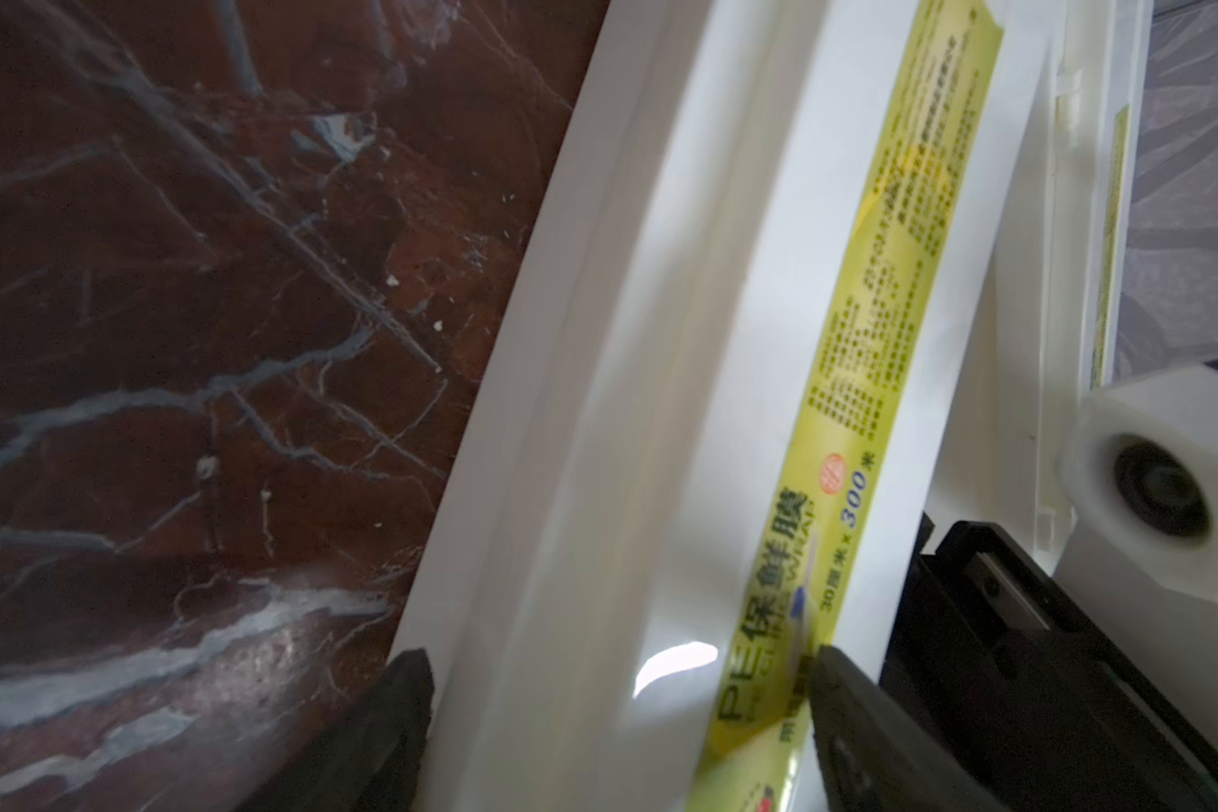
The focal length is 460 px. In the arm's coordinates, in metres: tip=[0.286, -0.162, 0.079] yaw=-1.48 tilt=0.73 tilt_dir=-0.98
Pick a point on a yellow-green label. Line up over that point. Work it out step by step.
Yellow-green label: pixel (759, 724)
Where the gripper would land: (617, 672)
Offset right in the picture ~ 0.019 m
Offset up in the picture ~ -0.008 m
Picture right, in the arm's axes = (cos(yaw), sin(yaw)) = (cos(-1.48), sin(-1.48)) = (0.091, -0.996)
Picture up, in the arm's axes = (-sin(yaw), cos(yaw)) = (0.996, 0.091)
Move = offset right * picture right + offset up * picture up = 0.019 * (0.091, -0.996) + (-0.008) * (0.996, 0.091) = (-0.006, -0.020) m
New position = tip + move = (0.286, -0.162) + (-0.006, -0.020) = (0.280, -0.182) m
Distance to move = sqrt((-0.006)**2 + (-0.020)**2) = 0.021 m
Lined up already (within 0.02 m)? 0.021 >= 0.02, so no
